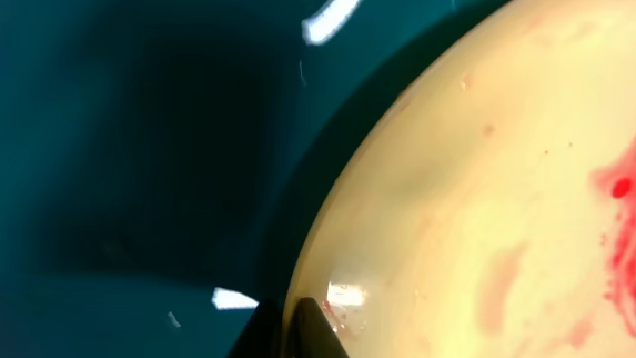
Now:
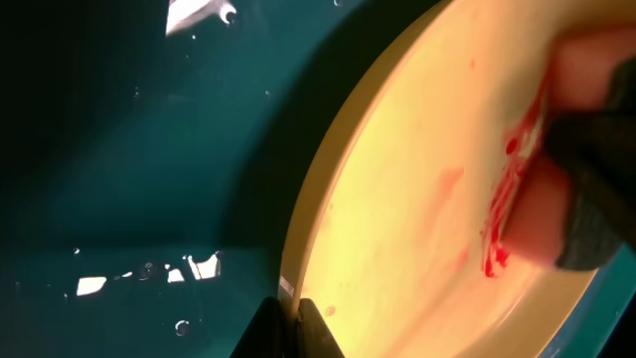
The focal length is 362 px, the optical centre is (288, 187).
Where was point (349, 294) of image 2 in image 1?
[376, 311]
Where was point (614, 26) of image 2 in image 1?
out of view
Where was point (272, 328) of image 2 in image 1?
on the gripper
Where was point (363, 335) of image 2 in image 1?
out of view
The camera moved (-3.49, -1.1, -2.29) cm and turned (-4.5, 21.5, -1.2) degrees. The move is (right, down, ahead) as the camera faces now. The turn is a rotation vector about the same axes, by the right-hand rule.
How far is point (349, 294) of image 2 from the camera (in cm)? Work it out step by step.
In image 1: (376, 311)
Lens distortion: small
Without the rotation = (376, 311) rotated by (4.5, -21.5, 1.2) degrees = (235, 278)
Disparity in x = 235 - 349 = -114 px
Pixels from centre = 235 - 288 = -53 px
Depth = (focal length * move right - pixels from centre * move ahead) / disparity = (362 * (-3.49) - (-53) * (-2.29)) / (-114) = (-1263.38 - 121.37) / (-114) = -1384.75 / (-114) = 12.1 cm
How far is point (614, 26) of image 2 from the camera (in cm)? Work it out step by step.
In image 1: out of view, so can't triangulate
Depth by eye: about 12.7 cm
